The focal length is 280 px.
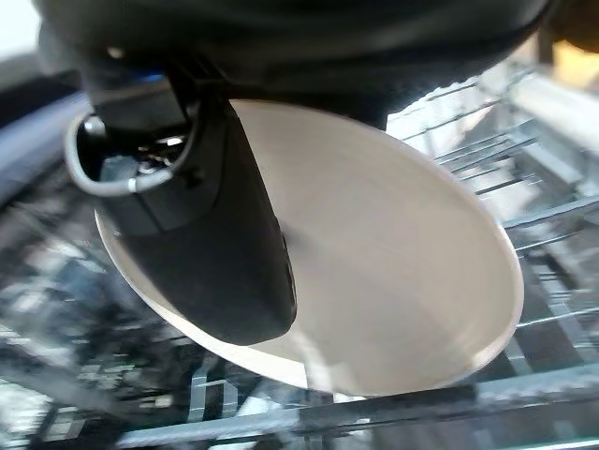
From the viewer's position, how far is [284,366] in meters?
0.20

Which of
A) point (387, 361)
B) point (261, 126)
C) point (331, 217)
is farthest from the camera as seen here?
point (387, 361)

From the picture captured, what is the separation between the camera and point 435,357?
0.15m

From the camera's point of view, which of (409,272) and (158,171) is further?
(409,272)

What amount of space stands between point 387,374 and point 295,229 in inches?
4.44

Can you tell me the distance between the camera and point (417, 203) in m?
0.09

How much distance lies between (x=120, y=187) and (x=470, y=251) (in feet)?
0.36

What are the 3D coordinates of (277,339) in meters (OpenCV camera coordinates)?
(-0.015, 0.072, 0.195)

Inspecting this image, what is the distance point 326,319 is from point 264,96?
0.14 metres

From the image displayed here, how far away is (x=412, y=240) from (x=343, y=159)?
0.155ft

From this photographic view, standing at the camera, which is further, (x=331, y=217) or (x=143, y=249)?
(x=331, y=217)

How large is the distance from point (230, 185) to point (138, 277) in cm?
13.4

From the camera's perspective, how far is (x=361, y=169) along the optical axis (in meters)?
0.08

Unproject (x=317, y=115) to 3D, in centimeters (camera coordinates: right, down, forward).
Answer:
(0.4, -2.7, 6.5)

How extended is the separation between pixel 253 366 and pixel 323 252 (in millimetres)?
113

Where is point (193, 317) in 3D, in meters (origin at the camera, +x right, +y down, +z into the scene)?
(-0.028, 0.022, 0.074)

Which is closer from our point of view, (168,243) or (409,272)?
(168,243)

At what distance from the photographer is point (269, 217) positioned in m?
0.07

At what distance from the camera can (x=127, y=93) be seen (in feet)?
0.14

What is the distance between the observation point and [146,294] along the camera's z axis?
0.560 ft

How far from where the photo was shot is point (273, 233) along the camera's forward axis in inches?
2.85

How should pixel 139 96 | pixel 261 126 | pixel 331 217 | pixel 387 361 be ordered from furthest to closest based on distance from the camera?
pixel 387 361, pixel 331 217, pixel 261 126, pixel 139 96

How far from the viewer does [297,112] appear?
0.217ft
